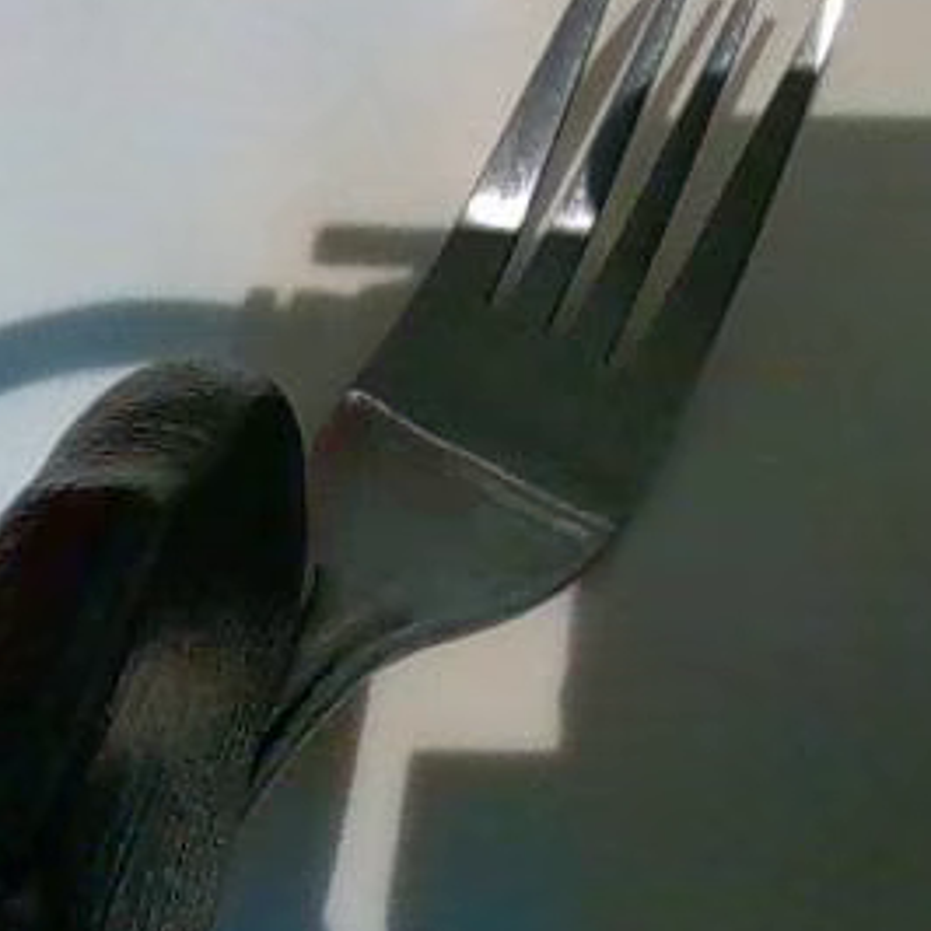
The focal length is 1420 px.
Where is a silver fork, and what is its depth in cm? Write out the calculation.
Location: (491, 446)
Endpoints: (411, 298), (666, 444)
Span in the image = √((666 - 411)² + (444 - 298)²) = 294 px
True span ≈ 2.6 cm
Distance = focal length × true span / span in the image = 1420 × 2.6 / 294 = 12.6 cm
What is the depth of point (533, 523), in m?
0.114
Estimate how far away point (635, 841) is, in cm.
10.3
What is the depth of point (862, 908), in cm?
10.0
